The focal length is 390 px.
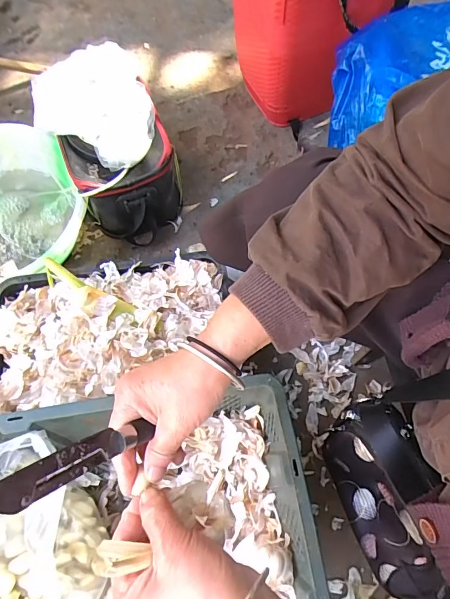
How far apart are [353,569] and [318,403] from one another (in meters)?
0.262

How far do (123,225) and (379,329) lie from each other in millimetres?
589

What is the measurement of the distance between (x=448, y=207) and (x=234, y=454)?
0.397m

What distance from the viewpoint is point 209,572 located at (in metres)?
0.245

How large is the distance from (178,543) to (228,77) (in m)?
1.143

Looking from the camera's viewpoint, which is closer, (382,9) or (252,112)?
(382,9)

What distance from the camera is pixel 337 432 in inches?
19.84

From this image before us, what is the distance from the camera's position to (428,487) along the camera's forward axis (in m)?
0.375

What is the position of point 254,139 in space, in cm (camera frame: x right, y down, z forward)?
(7.4, -40.8, 99.9)

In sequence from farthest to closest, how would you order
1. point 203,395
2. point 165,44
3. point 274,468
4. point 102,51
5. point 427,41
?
point 165,44 > point 102,51 > point 427,41 > point 274,468 > point 203,395

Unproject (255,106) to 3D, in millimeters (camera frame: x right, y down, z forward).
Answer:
(79, -503, 1023)

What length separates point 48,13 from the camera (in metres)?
1.200

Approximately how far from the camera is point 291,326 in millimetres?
305

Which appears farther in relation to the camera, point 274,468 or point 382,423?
point 274,468

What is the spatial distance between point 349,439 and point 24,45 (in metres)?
1.365

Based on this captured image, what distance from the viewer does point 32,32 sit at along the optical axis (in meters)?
1.177

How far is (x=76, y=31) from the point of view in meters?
1.185

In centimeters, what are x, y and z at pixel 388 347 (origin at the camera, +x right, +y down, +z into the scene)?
(18.2, 5.4, 44.0)

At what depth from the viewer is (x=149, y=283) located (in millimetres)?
666

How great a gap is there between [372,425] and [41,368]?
1.542 ft

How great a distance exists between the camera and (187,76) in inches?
42.95

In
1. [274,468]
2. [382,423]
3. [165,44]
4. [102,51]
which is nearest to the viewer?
[382,423]

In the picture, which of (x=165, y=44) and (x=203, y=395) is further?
(x=165, y=44)
